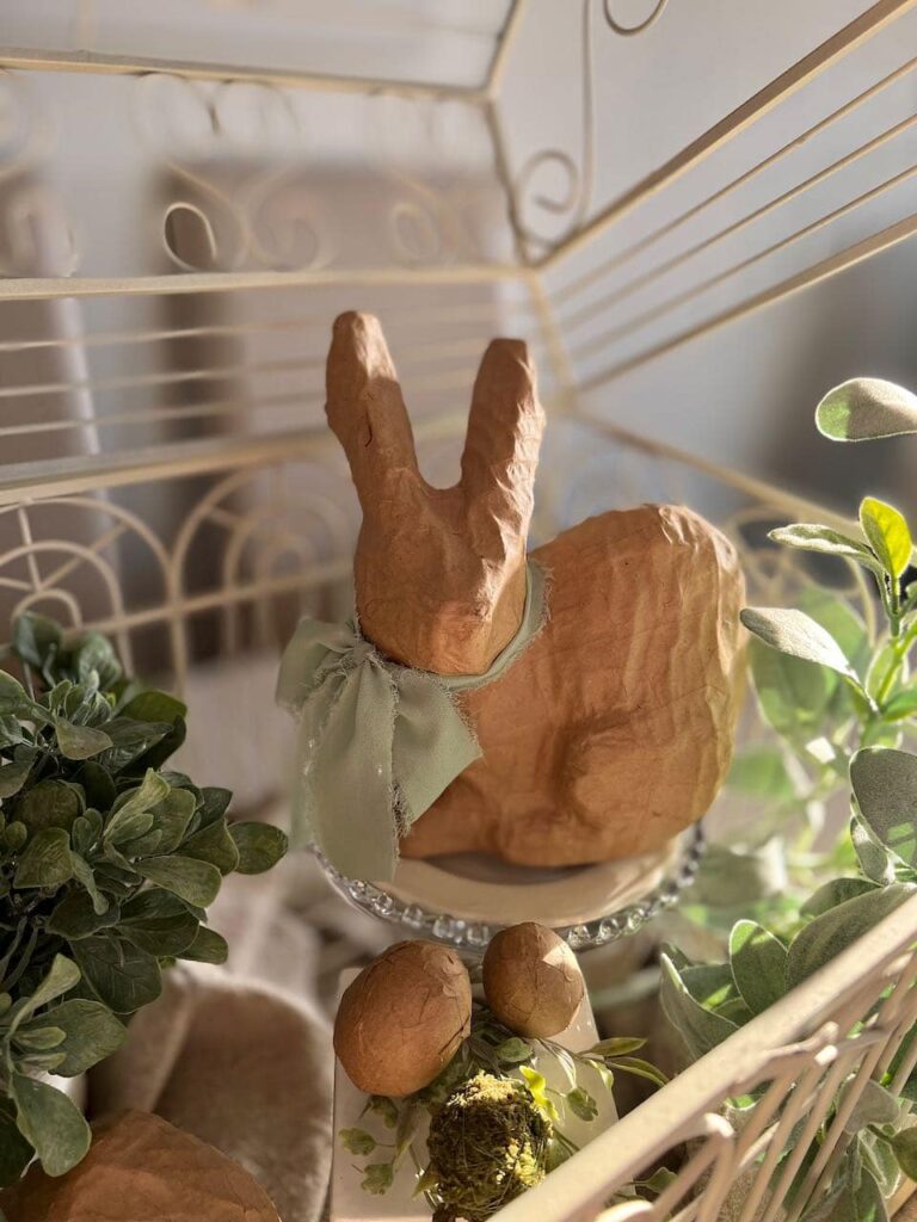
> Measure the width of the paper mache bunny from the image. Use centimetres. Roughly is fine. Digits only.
21
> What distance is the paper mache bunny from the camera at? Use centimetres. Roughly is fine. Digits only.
69
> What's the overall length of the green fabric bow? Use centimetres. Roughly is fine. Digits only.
15
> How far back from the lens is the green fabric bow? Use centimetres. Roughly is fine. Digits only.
67
